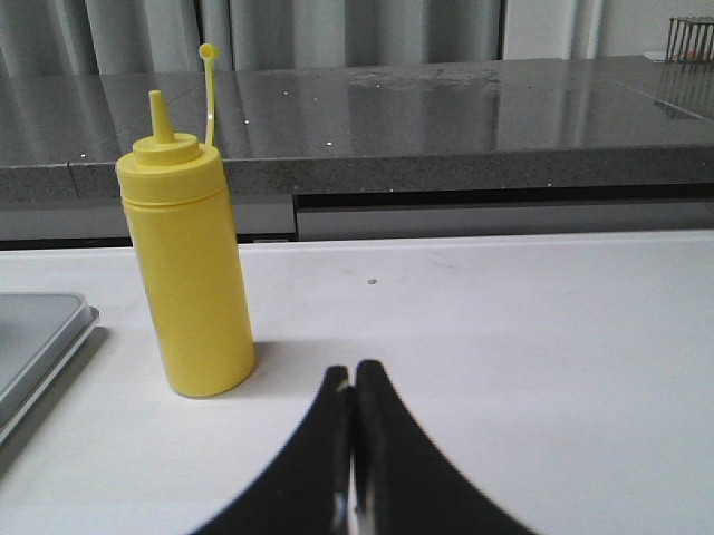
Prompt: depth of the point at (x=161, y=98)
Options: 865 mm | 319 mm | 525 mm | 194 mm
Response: 319 mm

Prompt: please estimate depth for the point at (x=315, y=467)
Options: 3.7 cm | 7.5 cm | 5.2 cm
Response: 7.5 cm

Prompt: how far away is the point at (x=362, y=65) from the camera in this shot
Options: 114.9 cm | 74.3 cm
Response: 114.9 cm

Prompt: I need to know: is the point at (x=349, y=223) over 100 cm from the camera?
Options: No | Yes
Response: No

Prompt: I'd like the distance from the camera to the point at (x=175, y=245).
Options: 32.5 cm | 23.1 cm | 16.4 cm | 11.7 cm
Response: 32.5 cm

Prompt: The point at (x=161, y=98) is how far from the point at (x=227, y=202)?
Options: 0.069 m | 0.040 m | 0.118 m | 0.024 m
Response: 0.069 m

